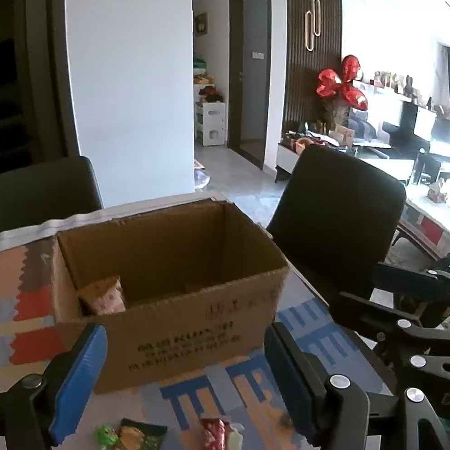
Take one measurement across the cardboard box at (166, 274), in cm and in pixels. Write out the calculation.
Actual size: about 20.1 cm
Endpoints: (152, 211), (189, 370)
Size in pixels = sqrt((189 - 152)^2 + (370 - 211)^2) = 163 px
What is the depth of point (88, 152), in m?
1.255
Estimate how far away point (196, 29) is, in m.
3.232
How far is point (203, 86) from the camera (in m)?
3.262
